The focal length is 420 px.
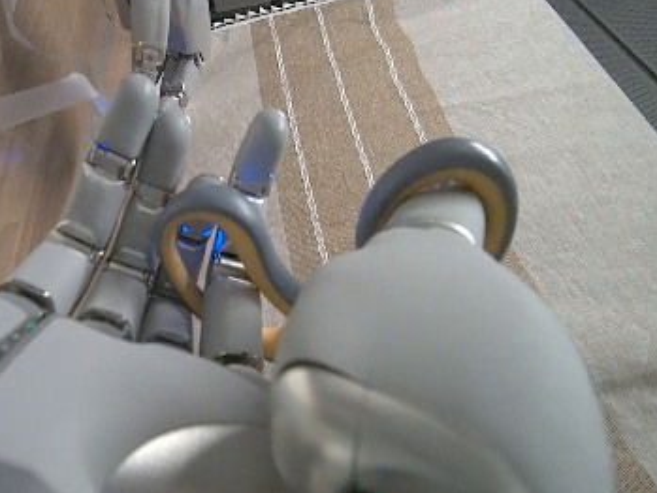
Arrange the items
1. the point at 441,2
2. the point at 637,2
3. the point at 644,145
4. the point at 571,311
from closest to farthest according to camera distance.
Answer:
the point at 571,311 < the point at 644,145 < the point at 441,2 < the point at 637,2

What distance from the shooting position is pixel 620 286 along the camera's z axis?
65.7cm

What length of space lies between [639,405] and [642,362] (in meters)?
0.047

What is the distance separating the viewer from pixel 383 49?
929 millimetres

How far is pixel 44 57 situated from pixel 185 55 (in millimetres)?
154

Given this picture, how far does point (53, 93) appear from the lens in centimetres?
38.5

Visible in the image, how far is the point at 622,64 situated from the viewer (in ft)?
5.961

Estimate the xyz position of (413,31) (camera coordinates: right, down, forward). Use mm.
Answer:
(167, -426, 957)

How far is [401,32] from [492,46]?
0.577ft

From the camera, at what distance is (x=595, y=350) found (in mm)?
600

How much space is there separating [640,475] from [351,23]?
0.872 m

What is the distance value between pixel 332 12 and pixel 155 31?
799 mm

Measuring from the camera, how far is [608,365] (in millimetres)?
593

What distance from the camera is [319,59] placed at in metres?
0.923

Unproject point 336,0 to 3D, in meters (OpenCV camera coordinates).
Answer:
(0.007, -0.548, 1.037)

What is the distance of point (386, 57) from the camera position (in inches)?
36.02

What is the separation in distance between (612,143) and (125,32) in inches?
32.31

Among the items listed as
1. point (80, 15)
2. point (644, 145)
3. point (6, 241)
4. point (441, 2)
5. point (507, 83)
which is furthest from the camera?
point (441, 2)

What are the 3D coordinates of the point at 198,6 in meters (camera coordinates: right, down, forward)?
(-0.116, -0.197, 0.354)

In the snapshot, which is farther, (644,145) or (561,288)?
(644,145)

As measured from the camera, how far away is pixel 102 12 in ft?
1.874

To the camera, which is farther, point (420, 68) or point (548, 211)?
point (420, 68)
